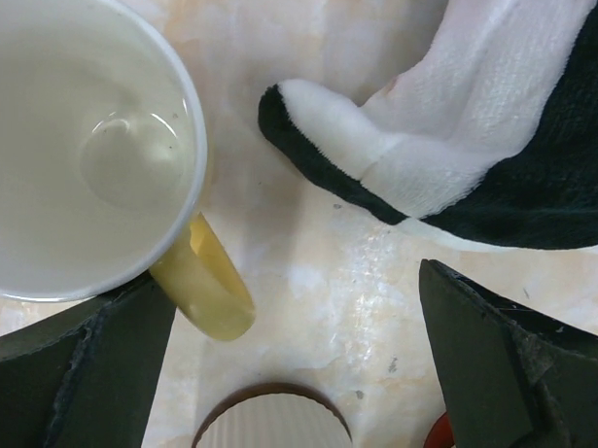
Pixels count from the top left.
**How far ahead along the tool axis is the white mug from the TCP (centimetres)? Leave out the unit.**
3.7

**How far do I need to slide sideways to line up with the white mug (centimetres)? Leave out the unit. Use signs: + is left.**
+9.3

